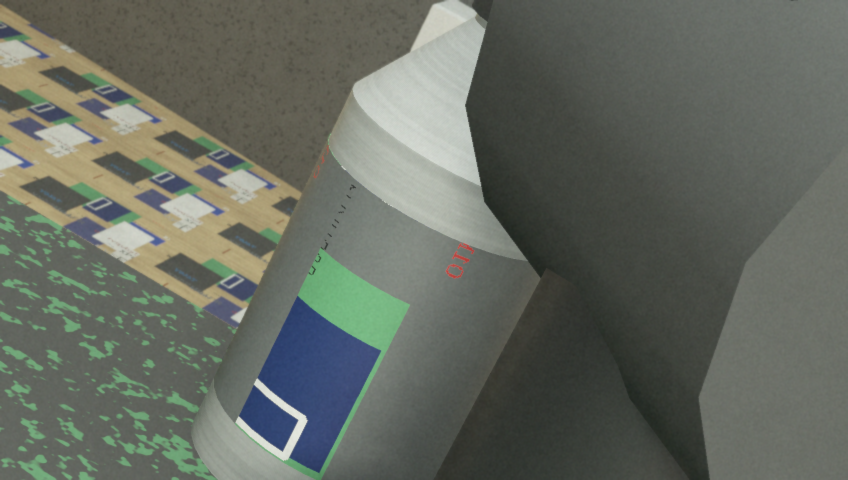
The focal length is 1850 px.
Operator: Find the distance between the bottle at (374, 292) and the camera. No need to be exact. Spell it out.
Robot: Forty-four centimetres.
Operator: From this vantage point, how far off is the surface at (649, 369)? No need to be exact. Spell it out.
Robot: Thirty centimetres.
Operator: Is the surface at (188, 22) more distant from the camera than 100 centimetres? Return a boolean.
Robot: True
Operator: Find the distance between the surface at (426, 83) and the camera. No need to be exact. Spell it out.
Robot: Forty-four centimetres.
